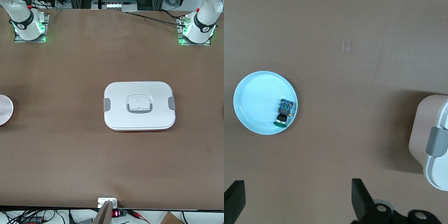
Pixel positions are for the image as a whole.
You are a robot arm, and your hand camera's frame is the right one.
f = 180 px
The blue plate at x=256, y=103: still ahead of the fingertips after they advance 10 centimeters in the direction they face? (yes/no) yes
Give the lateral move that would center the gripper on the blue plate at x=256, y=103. Looks like 5.9 inches to the left.
